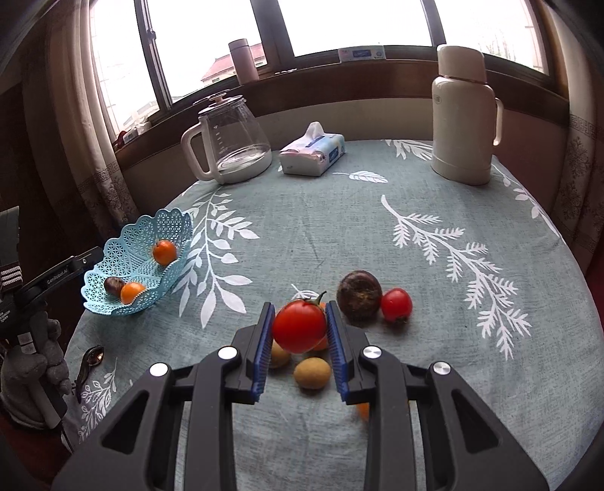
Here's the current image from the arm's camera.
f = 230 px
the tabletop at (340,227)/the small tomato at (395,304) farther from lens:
the tabletop
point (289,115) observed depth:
60.3 cm
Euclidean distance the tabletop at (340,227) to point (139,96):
120.3 cm
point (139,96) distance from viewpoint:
74.9 cm
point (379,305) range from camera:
19.1 cm
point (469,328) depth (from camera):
15.7 cm
